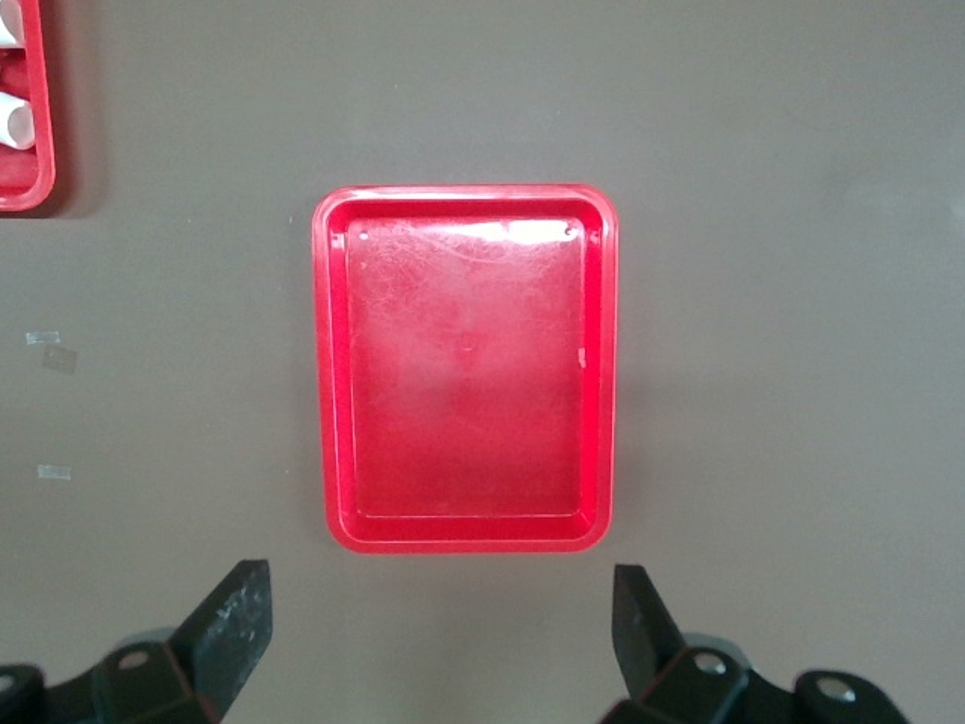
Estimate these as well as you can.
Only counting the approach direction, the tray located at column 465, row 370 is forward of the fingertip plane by thirty-nine centimetres.
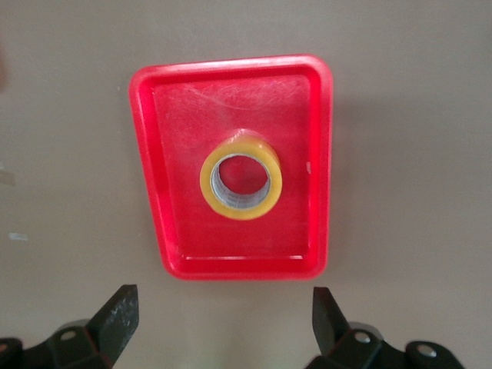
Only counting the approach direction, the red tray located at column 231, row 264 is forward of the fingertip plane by thirty-three centimetres.
